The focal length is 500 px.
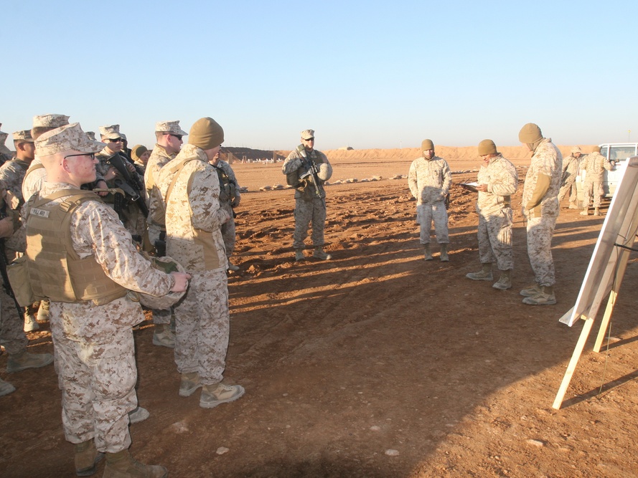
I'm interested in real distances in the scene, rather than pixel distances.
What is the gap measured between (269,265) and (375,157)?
5605 cm

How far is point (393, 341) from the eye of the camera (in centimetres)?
535

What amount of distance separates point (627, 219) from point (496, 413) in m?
1.82

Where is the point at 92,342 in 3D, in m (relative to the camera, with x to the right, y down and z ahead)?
(-1.30, 0.60, 2.85)

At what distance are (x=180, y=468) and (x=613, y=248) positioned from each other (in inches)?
138

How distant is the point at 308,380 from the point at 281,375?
0.90 ft

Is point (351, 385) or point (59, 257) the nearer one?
point (59, 257)

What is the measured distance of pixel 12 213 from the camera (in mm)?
4664

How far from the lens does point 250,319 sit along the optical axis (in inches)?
242

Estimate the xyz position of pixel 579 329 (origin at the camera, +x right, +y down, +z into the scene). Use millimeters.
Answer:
(2883, 1001, 5559)

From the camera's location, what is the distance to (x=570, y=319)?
3.52m

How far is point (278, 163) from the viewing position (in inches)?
1797

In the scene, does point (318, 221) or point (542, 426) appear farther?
point (318, 221)

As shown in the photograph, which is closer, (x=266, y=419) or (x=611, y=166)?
(x=266, y=419)

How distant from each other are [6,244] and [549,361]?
5.30 metres

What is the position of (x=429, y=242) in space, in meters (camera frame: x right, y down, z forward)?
(1.93, 0.06, 8.73)

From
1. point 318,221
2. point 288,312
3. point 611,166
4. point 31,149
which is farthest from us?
point 611,166

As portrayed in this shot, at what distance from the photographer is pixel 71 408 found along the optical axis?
3.03 m

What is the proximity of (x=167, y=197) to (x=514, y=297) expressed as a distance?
485cm

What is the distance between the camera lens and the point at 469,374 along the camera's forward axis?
4525 mm

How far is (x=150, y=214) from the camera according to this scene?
4699 mm

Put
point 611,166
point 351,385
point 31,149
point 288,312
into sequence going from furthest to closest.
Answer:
point 611,166 → point 288,312 → point 31,149 → point 351,385

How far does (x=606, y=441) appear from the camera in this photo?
345 centimetres
